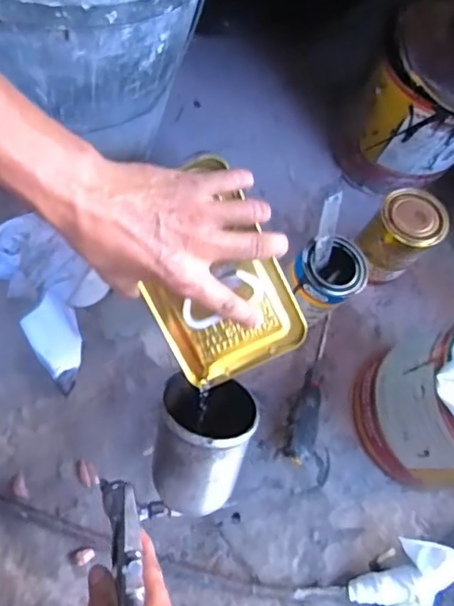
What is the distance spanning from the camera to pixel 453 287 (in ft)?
2.479

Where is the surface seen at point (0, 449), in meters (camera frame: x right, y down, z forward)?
(-0.247, 0.157, 0.589)

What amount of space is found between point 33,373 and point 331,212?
0.378m

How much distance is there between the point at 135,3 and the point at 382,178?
1.498 feet

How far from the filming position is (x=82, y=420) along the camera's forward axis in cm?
61.4

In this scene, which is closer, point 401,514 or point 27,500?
point 27,500

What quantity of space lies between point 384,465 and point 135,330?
309 millimetres

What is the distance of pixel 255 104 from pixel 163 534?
1.844ft

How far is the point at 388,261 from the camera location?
657mm

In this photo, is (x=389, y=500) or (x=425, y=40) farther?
(x=389, y=500)

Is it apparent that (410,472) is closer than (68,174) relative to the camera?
No

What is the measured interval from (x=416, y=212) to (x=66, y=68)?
1.340ft

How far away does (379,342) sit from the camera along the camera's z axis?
71.3 centimetres

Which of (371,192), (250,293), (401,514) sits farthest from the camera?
(371,192)

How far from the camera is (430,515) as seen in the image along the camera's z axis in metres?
0.659

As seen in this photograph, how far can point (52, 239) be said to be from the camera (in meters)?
0.629

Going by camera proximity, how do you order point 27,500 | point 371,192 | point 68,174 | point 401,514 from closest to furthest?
1. point 68,174
2. point 27,500
3. point 401,514
4. point 371,192

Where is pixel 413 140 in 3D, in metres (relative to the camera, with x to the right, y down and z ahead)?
(0.218, -0.193, 0.650)

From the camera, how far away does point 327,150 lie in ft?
2.578

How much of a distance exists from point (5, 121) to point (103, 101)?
0.207 meters

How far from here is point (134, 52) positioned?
18.04 inches

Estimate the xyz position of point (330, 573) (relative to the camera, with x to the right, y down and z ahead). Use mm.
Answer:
(102, 274, 613)

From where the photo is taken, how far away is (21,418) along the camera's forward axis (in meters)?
0.604
